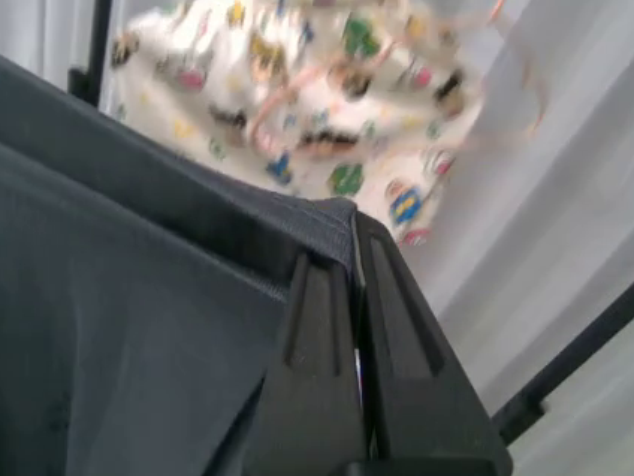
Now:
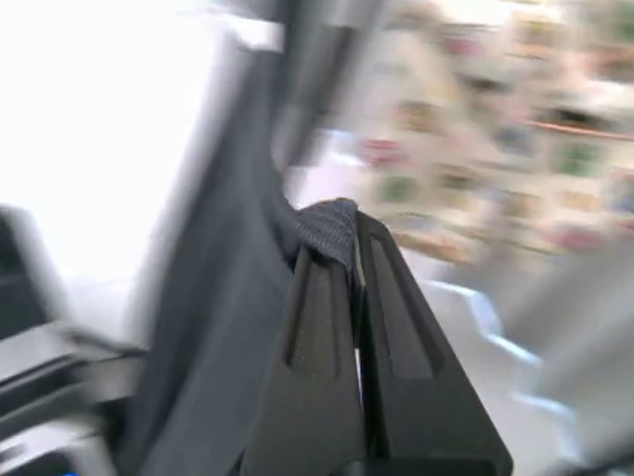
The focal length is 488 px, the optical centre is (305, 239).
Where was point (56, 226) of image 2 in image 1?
out of view
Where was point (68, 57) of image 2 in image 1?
out of view
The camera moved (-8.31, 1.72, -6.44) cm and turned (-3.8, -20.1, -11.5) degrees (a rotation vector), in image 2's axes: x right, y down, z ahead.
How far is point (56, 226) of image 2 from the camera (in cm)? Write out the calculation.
Same point in image 1: out of view, so can't triangulate
Estimated depth ~ 126.7 cm
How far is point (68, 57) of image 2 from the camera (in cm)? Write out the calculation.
Same point in image 1: out of view, so can't triangulate
Estimated depth ~ 167.8 cm
